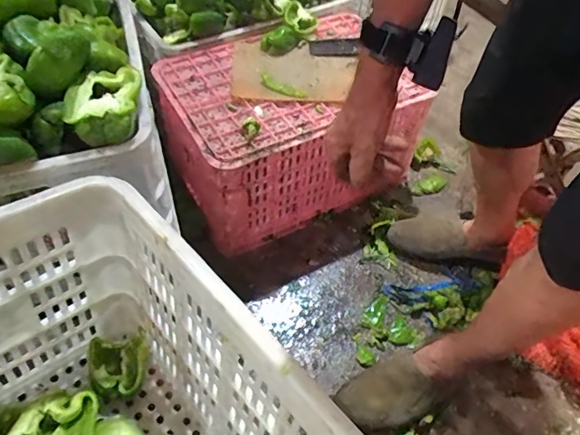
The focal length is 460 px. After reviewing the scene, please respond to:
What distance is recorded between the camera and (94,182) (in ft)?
1.55

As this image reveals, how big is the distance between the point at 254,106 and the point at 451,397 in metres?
0.64

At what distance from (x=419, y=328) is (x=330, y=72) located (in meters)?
0.54

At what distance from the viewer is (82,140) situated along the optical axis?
52.2 cm

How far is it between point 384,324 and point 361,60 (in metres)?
0.57

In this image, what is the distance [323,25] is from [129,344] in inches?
31.57

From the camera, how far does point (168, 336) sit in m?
0.56

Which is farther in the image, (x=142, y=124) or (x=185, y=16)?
(x=185, y=16)

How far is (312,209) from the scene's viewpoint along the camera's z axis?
103.2 centimetres

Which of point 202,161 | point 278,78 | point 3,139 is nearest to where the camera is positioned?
point 3,139

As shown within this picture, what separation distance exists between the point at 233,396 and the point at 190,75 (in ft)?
2.23

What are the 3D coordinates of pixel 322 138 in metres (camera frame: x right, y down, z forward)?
(0.060, -0.148, 0.871)

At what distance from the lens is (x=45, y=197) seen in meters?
0.45

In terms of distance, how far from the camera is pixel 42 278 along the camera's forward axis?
1.652ft

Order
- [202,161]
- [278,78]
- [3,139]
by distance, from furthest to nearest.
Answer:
[278,78], [202,161], [3,139]

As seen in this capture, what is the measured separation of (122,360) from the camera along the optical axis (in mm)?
615

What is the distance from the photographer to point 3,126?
551 millimetres

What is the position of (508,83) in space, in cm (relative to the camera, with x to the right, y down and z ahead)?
(26.9, -16.5, 57.7)

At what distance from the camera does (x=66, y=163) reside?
53.4cm

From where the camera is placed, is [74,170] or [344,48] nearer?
[74,170]

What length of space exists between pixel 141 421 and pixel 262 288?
16.99 inches

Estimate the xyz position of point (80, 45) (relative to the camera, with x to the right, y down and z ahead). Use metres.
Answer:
(-0.259, -0.213, 0.568)

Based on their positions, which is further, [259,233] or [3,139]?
[259,233]
